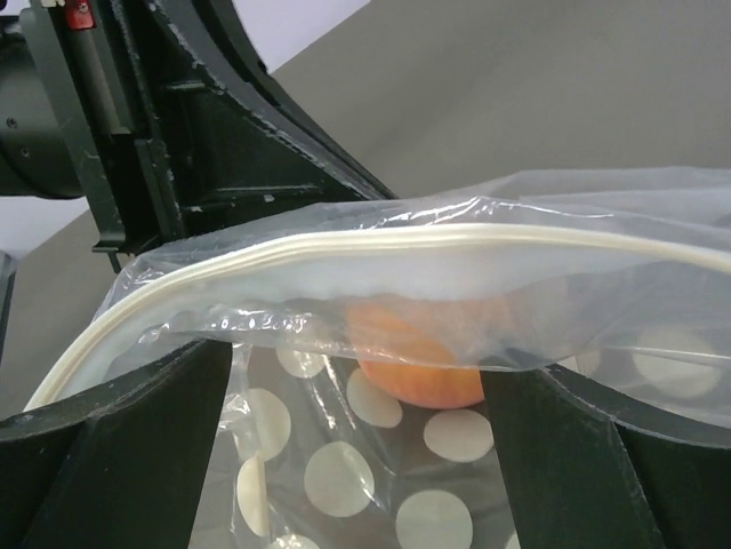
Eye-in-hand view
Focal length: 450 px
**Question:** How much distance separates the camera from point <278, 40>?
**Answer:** 59.1 centimeters.

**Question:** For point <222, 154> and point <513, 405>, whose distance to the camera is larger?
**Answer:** Point <222, 154>.

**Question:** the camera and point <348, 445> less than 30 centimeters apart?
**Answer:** Yes.

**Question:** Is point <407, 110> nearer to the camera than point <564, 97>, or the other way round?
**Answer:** Point <564, 97>.

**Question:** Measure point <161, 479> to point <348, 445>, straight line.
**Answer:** 11.7 centimeters.

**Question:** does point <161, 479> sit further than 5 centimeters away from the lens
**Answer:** Yes.

